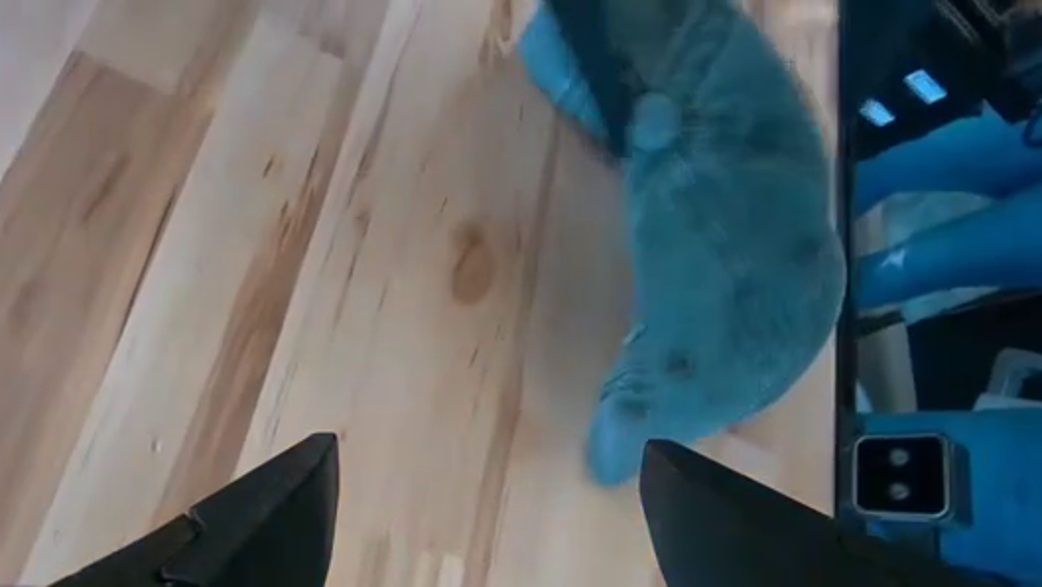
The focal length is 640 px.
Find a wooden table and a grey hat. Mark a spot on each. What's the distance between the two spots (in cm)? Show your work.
Wooden table: pixel (168, 257), depth ≈ 20.1 cm
Grey hat: pixel (710, 235), depth ≈ 20.0 cm
Gap across the image ≈ 17.1 cm
Depth gap = 20.1 - 20.0 = 0.1 cm
Total distance = √(gap across the image² + depth gap²) = √(17.1² + 0.1²) = 17.1 cm
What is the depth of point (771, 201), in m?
0.199
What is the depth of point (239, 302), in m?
0.209
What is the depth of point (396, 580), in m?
0.219
